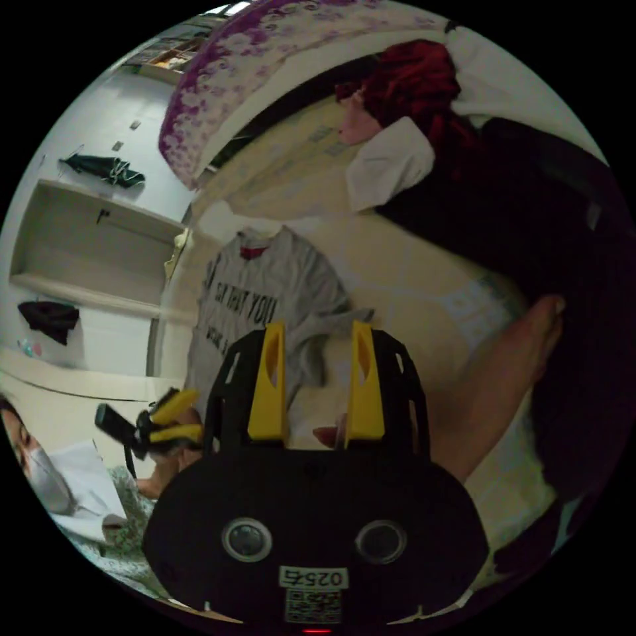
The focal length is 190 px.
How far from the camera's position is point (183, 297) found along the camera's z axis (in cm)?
88.6

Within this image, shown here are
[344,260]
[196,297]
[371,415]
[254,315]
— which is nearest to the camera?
[371,415]

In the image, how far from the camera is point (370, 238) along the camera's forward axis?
25.4 cm

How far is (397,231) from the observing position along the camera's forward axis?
0.754ft

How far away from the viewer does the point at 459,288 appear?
0.570 feet

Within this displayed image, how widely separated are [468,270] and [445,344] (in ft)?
0.29

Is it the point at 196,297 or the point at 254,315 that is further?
the point at 196,297

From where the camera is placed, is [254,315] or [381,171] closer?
[381,171]

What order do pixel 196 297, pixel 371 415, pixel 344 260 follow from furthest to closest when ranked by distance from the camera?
pixel 196 297 > pixel 344 260 > pixel 371 415

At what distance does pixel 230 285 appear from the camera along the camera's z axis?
0.47m

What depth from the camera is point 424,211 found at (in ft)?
0.63

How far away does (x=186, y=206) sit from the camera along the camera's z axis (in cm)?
145.9

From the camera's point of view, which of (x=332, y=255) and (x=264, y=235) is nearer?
(x=332, y=255)

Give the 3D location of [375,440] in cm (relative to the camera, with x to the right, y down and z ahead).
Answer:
(2.0, 4.2, 5.8)

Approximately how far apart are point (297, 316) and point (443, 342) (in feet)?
0.70

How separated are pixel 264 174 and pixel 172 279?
137.3 centimetres

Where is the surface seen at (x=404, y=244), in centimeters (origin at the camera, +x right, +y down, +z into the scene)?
(11.2, -10.3, 22.1)

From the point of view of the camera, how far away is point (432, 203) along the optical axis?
0.605ft

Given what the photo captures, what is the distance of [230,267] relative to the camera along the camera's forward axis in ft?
1.63

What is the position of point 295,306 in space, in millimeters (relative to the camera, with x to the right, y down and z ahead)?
(-40, -28, 311)

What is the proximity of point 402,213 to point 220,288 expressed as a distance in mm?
513

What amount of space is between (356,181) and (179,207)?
217.0 cm

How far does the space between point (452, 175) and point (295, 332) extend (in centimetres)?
33.3
